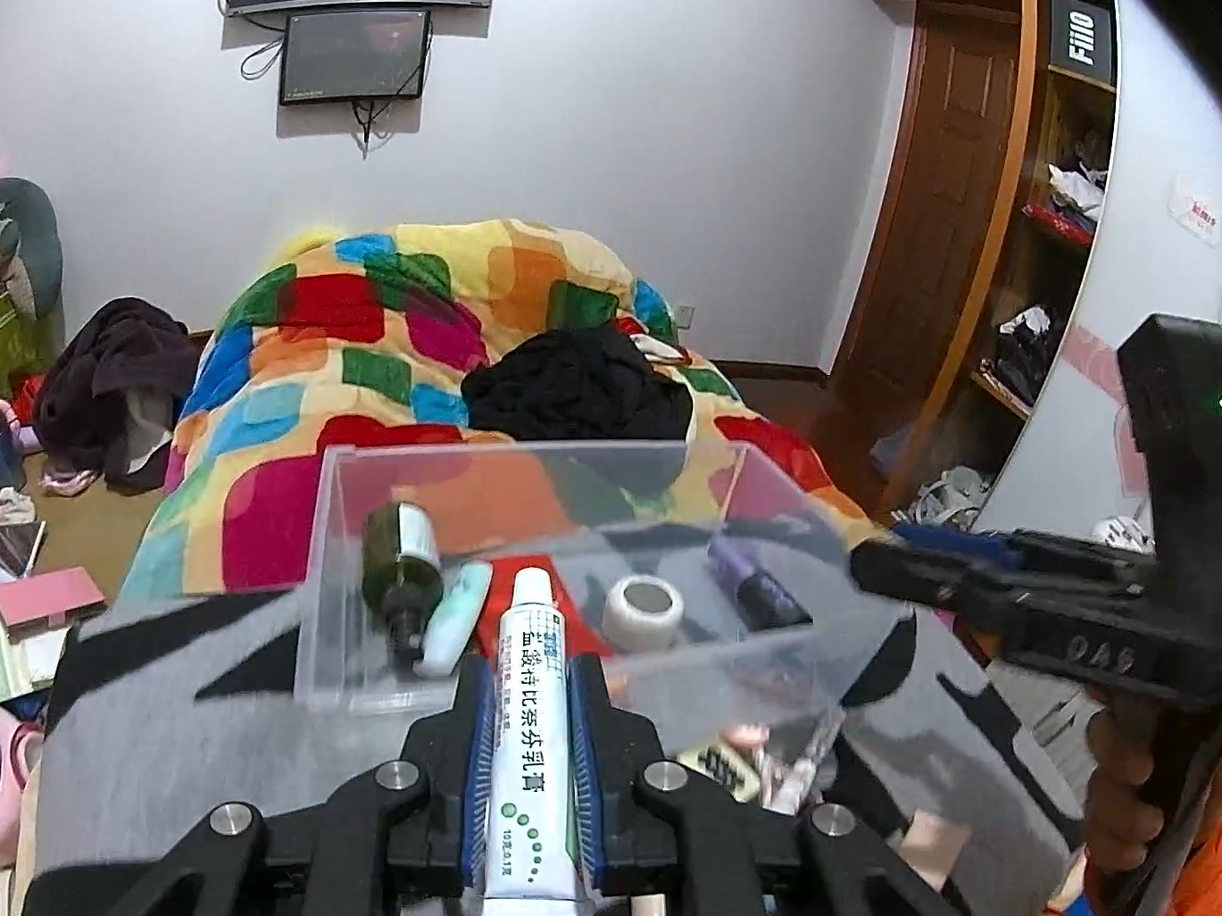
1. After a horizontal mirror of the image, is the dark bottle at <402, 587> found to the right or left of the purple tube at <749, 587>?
Right
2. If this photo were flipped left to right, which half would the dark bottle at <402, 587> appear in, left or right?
Right
